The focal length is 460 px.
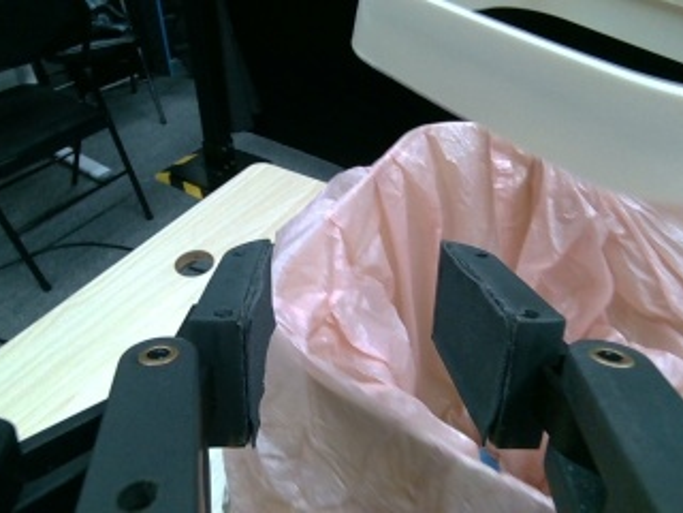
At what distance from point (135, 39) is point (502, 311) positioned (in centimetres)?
229.6

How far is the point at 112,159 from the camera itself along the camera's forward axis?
74.17 inches

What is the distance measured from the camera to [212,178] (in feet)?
5.947

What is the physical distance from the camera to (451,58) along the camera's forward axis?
159 mm

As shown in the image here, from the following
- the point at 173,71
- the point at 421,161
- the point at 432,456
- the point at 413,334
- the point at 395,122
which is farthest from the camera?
the point at 173,71

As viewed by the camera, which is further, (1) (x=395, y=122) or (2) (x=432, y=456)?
(1) (x=395, y=122)

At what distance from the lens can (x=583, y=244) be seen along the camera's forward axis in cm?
19.8

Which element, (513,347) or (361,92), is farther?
(361,92)

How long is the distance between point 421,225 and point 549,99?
0.088 metres

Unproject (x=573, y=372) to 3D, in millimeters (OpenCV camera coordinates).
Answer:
(34, 17, 69)

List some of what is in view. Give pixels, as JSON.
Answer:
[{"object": "ring", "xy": [556, 90]}, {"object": "bag", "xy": [523, 266]}]

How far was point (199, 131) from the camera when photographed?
212.6cm

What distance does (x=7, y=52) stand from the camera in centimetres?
107.1

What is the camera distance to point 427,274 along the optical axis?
0.234 meters

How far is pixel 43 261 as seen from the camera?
4.728 feet

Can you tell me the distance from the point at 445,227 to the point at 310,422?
136 mm

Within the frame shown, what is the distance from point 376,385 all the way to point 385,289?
0.090 meters

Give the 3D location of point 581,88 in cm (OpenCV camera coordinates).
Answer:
(7.2, -5.0, 14.2)
